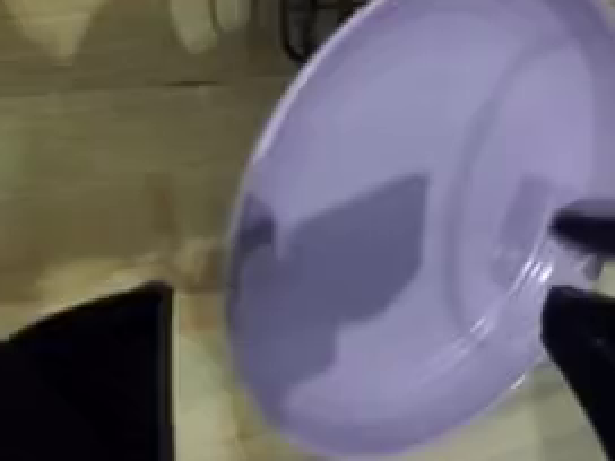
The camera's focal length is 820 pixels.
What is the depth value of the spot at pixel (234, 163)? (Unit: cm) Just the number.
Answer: 46.3
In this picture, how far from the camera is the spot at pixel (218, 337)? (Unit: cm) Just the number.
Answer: 47.7
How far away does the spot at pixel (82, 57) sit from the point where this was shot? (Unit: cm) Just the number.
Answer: 40.2
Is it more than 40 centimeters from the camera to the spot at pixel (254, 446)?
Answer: yes
